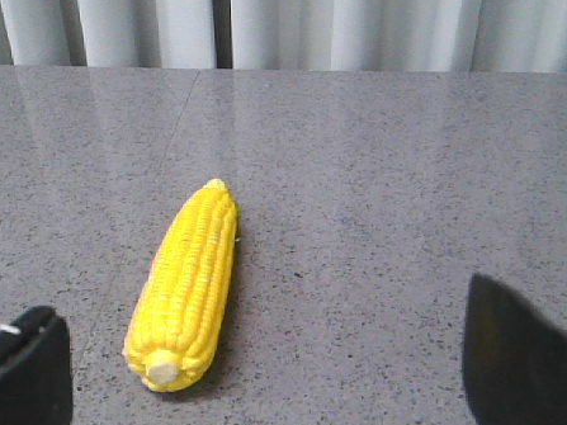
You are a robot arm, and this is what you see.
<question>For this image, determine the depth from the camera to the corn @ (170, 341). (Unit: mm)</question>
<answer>The depth is 313mm.</answer>
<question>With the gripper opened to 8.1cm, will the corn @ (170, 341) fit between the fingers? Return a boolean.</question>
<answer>true</answer>
